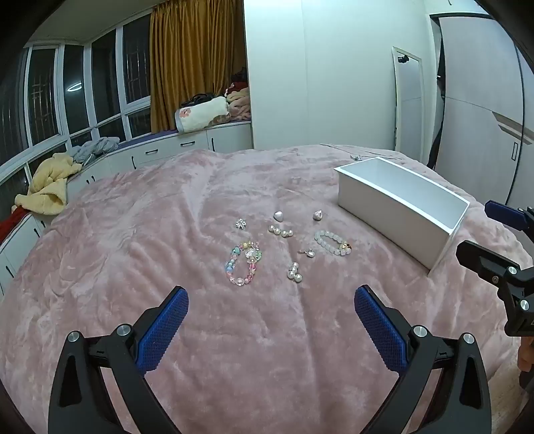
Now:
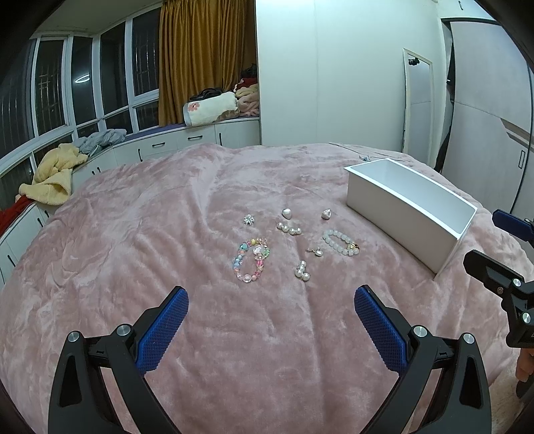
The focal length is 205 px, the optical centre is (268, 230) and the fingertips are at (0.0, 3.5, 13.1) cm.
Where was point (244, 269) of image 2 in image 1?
[237, 272]
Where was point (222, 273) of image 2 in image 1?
[215, 277]
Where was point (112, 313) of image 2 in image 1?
[109, 320]
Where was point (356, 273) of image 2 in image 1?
[348, 272]
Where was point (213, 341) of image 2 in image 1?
[208, 345]
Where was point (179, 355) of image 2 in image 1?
[175, 359]
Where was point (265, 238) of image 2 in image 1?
[257, 241]
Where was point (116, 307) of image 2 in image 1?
[113, 314]
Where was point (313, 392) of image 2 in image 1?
[308, 392]
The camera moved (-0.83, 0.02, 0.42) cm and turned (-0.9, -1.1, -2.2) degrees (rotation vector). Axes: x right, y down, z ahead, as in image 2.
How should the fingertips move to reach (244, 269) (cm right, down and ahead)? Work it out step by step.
In image 1: (237, 272)
Lens distortion: small
With the camera's turn undone = (237, 272) rotated by (0.9, 1.1, 2.2) degrees = (240, 267)
Shift in x = 240 - 244 = -4 px, too small to triangulate
Depth ≈ 29.4 cm
Right of the camera = (x - centre x) * depth / focal length = (244 - 268) * 29.4 / 205 = -3.4 cm
Down from the camera = (y - centre y) * depth / focal length = (269 - 230) * 29.4 / 205 = 5.6 cm
From the fingertips = (right, down, depth) - fingertips = (-3.4, 5.6, 29.4) - (0.0, 3.5, 13.1) = (-3.4, 2.1, 16.3) cm
Would the fingertips close on that exact spot? no
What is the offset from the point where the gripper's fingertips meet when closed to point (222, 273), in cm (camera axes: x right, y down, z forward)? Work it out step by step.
In image 1: (215, 277)
Lens distortion: small
With the camera's turn undone = (215, 277) rotated by (0.9, 1.1, 2.2) degrees = (218, 271)
Shift in x = 218 - 222 = -4 px, too small to triangulate
Depth ≈ 28.5 cm
Right of the camera ≈ -6.7 cm
Down from the camera ≈ 6.2 cm
From the fingertips = (right, down, depth) - fingertips = (-6.7, 6.2, 28.5) - (0.0, 3.5, 13.1) = (-6.7, 2.7, 15.4) cm
Would the fingertips close on that exact spot? no
